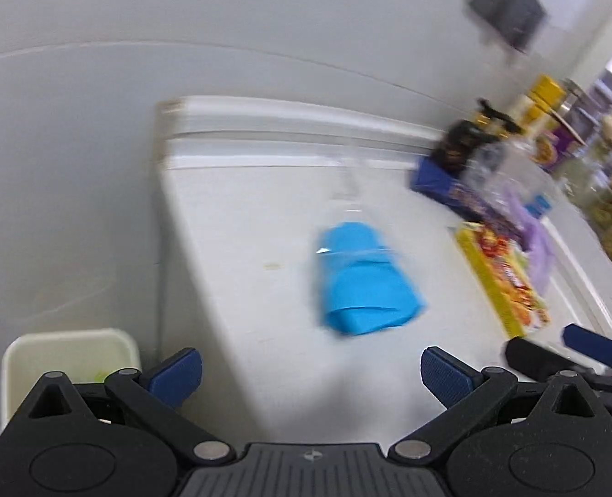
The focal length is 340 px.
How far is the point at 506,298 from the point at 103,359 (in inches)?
20.97

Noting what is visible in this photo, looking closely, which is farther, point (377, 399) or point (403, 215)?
point (403, 215)

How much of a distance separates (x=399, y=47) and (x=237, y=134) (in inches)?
7.64

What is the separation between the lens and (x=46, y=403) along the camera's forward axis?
0.218 ft

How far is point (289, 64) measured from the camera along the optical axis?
0.273 metres

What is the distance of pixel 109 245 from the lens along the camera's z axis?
324 mm

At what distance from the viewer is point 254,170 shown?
0.314m

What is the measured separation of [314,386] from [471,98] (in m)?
0.445

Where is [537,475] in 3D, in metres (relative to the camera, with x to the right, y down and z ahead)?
(0.044, 0.042, 0.041)

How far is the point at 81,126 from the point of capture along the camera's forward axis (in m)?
0.213

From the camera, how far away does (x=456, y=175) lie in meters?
0.430

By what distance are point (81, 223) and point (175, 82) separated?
0.166 meters

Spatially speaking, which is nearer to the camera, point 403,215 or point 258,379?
point 258,379

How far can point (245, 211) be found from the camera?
0.901 ft

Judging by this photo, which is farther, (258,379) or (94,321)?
(94,321)

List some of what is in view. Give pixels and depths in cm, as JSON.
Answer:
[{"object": "cream plastic bin", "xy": [62, 354], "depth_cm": 36.6}]

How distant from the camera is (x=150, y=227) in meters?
0.338

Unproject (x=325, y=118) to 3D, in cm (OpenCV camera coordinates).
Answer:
(1.9, -13.5, 33.1)
